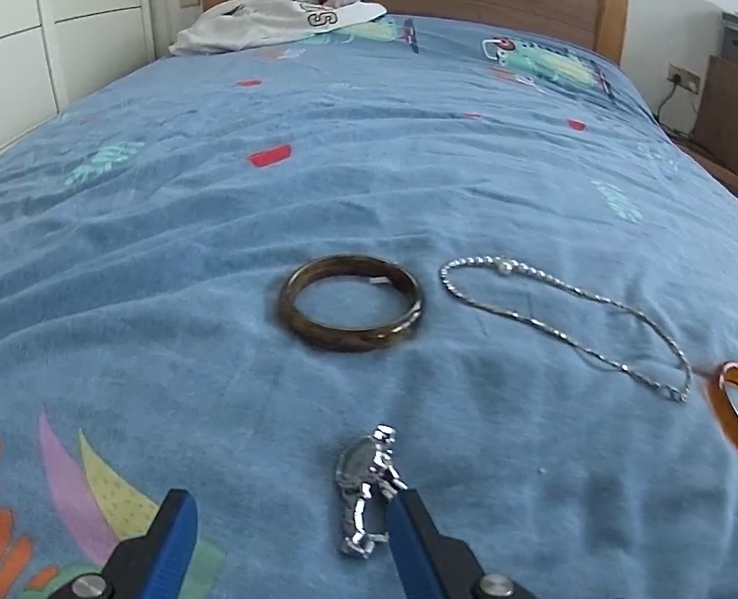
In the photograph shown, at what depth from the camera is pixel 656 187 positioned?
0.51 metres

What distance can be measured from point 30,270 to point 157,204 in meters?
0.10

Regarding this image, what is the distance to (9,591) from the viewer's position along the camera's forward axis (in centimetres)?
10.2

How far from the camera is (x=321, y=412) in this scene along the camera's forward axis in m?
0.18

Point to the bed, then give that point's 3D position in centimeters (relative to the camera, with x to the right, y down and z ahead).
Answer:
(151, 216), at (-14.8, -6.3, 28.7)

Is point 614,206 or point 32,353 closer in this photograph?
point 32,353

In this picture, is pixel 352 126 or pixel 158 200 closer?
pixel 158 200

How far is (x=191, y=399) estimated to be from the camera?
0.18 m

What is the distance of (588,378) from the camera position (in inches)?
8.29

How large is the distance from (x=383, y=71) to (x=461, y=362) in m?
0.76

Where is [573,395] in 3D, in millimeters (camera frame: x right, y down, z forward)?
(101, 42, 201)

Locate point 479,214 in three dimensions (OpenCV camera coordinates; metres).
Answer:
(0.082, -0.064, 0.325)

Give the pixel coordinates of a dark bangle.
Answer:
(349, 314)

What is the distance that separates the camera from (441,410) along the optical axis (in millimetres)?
190

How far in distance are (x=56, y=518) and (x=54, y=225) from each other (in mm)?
254

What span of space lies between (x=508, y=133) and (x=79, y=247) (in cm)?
48.8

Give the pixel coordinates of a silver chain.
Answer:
(580, 326)

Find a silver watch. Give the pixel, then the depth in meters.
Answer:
[369, 491], 0.157 meters

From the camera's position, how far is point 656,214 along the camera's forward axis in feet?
1.39

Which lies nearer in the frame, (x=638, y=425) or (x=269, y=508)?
(x=269, y=508)

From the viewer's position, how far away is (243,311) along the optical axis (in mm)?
222
